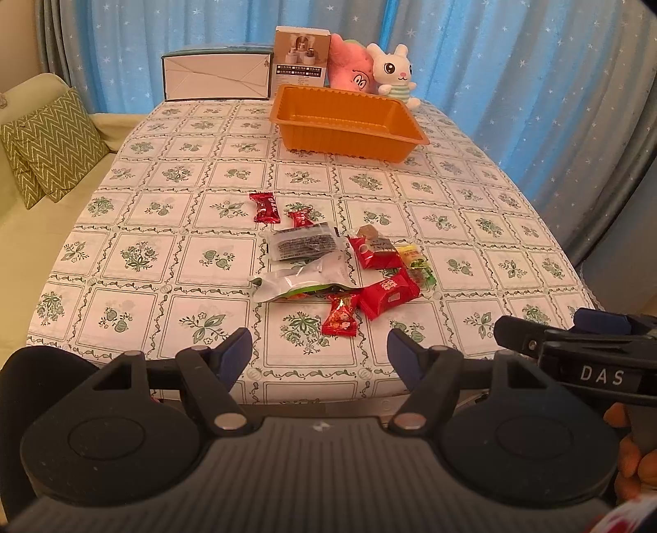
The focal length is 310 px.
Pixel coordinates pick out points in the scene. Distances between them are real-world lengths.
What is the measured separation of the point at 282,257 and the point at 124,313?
18.5 cm

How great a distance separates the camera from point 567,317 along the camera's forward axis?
1.112 feet

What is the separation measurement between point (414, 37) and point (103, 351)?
104.1cm

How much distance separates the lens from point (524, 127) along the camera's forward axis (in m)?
0.873

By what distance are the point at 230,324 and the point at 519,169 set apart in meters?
1.263

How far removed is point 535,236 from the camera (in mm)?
457

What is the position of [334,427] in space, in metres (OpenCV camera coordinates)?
(0.003, 0.036, 0.059)

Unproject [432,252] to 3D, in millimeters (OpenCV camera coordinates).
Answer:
(148, -8, 390)

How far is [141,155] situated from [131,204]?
0.149 metres

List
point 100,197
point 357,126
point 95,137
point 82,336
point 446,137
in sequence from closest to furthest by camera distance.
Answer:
point 82,336, point 100,197, point 357,126, point 446,137, point 95,137

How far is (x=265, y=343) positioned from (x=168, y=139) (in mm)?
453

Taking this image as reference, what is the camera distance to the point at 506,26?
0.648 metres

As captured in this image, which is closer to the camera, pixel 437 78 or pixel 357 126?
pixel 357 126

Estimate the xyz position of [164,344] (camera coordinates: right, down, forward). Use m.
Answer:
(-0.150, 0.082, 0.260)

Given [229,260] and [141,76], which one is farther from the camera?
[141,76]

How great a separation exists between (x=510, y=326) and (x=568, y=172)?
1.280 metres

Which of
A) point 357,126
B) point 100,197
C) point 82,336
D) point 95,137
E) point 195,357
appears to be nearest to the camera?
point 195,357

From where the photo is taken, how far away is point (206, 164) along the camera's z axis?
0.462m

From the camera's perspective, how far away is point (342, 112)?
0.614m

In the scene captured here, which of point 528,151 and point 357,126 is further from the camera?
point 528,151

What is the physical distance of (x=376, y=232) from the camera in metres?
0.386

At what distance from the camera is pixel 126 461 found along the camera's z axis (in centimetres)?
4.1

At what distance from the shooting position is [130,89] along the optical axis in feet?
3.273
